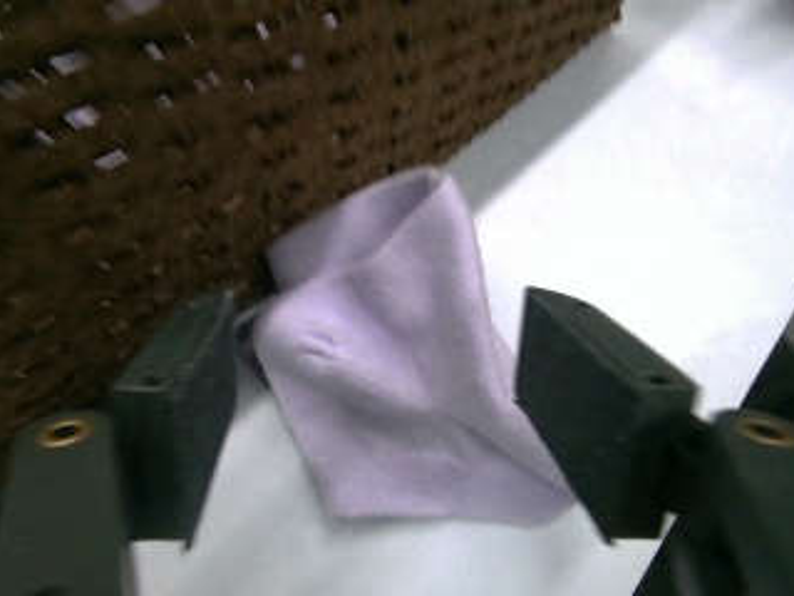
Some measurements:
**Planning a pinch grasp: is the lilac sock at 375,341 narrower than the 10 cm finger gap? Write 1 for yes and 0 for no.**
1

**Let me know the depth of the lilac sock at 375,341. Round it.**
The lilac sock at 375,341 lies at roughly 16 cm from the camera.

**The lilac sock at 375,341: how long? Round it.**
The actual length of the lilac sock at 375,341 is close to 9 cm.

